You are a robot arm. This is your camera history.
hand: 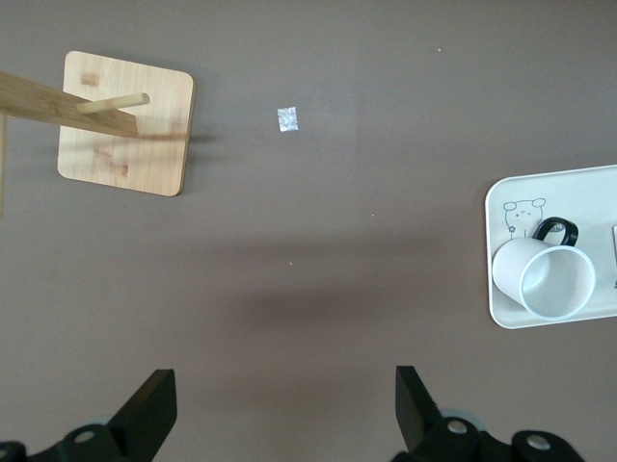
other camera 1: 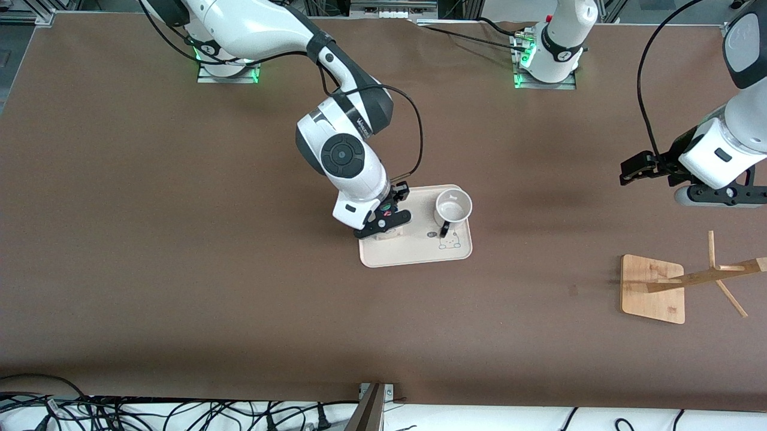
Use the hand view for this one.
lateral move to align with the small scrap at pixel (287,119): Left 2.1 centimetres
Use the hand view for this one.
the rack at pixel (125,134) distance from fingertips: 41.6 centimetres
